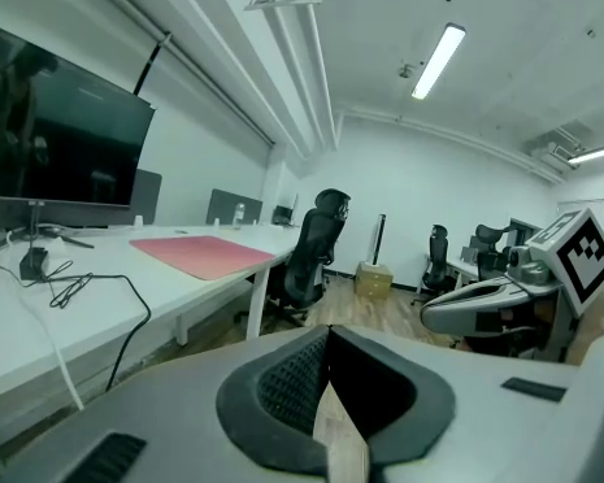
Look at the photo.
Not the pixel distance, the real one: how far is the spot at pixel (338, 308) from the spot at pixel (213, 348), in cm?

141.6 cm

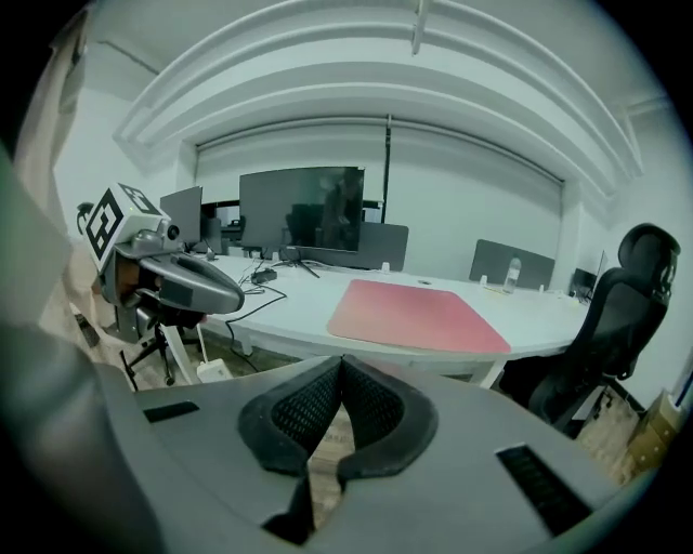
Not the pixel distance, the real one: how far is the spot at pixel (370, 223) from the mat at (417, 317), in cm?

53.9 cm

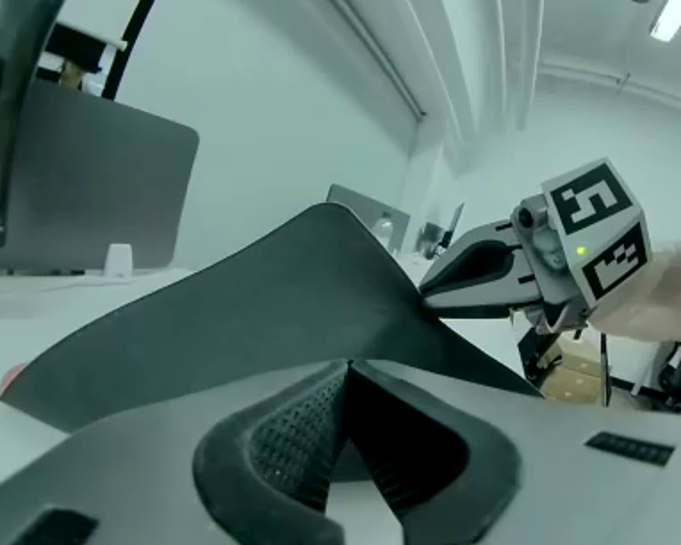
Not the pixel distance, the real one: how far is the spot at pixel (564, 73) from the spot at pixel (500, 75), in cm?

142.9 cm

